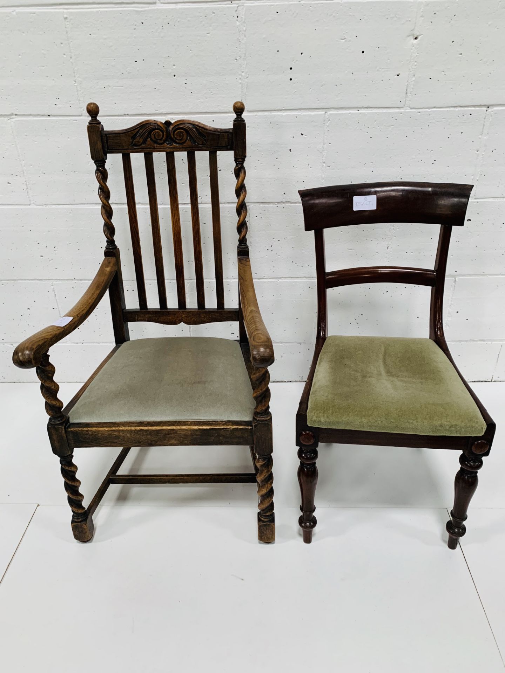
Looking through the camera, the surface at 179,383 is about 1.71 meters away.
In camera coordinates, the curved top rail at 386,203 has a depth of 1.87 meters.
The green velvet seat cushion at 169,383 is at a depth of 1.71 meters.
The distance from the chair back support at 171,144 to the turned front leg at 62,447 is 0.91 meters.
